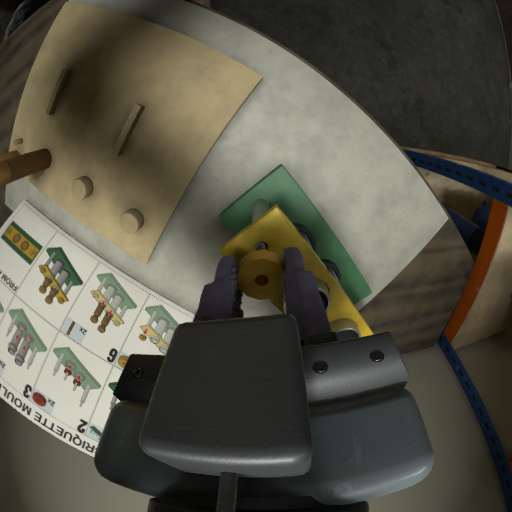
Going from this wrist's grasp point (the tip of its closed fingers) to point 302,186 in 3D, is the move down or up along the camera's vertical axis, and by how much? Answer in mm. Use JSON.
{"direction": "up", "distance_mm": 94}

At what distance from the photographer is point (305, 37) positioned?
713 millimetres

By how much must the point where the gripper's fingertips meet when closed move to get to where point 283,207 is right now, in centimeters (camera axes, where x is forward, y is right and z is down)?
(11.7, 2.9, -6.7)

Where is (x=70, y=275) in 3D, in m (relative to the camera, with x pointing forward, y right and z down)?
(0.293, -0.294, 0.031)

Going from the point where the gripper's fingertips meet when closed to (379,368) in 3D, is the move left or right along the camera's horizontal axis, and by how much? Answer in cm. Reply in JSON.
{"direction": "right", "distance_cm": 3.1}

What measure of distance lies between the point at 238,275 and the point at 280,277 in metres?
0.026

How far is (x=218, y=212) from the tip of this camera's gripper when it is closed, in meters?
0.162

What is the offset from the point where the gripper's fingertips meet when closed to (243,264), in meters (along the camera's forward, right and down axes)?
(-0.016, -0.012, -0.004)

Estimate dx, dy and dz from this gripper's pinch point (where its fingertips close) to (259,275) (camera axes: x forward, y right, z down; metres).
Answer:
(0.001, -0.002, 0.004)

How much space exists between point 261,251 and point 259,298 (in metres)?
0.032

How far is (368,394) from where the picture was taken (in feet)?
0.169

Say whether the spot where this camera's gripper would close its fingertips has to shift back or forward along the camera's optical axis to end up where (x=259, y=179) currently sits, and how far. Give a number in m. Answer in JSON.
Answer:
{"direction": "forward", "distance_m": 0.117}

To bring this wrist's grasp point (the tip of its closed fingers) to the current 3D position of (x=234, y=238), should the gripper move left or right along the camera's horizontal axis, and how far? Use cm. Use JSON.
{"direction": "left", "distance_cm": 2.1}

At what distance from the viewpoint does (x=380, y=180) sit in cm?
26.7

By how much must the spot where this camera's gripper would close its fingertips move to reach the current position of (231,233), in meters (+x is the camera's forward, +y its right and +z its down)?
(0.153, -0.037, -0.039)

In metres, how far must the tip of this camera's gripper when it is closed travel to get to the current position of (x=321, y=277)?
0.065

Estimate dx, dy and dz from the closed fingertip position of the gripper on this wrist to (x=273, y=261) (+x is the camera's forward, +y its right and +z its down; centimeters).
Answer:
(-1.9, 0.6, -0.6)

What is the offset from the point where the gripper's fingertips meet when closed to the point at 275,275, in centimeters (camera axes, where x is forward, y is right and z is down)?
(-1.4, 0.8, 0.3)

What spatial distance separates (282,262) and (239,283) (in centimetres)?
3.0

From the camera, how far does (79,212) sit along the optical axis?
0.288 metres
